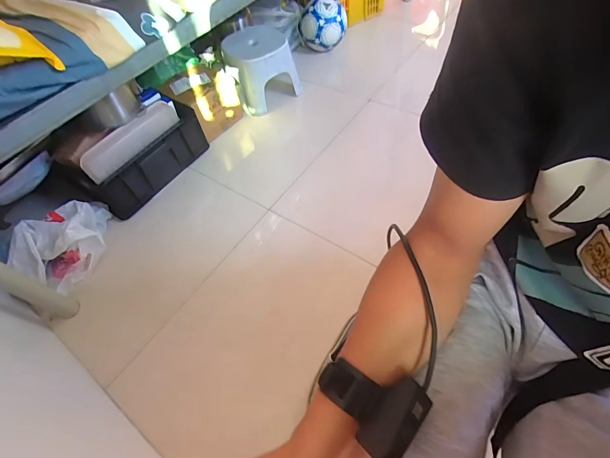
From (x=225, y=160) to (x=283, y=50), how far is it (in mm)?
441

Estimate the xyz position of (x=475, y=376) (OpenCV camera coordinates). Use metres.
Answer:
(0.165, 0.142, 0.317)

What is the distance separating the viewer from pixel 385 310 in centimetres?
32.6

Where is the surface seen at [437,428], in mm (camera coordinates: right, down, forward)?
(119, 180, 295)

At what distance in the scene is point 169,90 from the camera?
3.845 feet

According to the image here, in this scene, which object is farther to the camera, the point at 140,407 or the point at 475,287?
the point at 140,407

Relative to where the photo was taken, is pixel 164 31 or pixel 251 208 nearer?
pixel 164 31

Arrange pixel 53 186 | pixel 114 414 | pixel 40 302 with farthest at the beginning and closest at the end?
1. pixel 53 186
2. pixel 40 302
3. pixel 114 414

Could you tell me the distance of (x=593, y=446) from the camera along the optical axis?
248 mm

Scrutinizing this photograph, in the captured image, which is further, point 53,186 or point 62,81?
point 53,186

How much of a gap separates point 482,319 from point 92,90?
79.6cm

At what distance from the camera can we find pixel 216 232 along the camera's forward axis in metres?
0.986

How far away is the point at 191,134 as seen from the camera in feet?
3.525

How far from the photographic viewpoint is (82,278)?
91.2 centimetres

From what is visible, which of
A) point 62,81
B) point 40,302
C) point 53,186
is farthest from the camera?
point 53,186

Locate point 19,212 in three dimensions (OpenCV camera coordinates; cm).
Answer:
(-97.1, -5.5, 111.3)

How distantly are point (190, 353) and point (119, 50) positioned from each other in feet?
2.229

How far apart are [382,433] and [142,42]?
0.826 meters

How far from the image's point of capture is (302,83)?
1.220m

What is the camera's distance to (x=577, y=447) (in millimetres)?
252

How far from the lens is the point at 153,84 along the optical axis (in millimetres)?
1176

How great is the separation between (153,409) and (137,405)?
0.040 m

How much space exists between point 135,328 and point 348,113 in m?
1.082
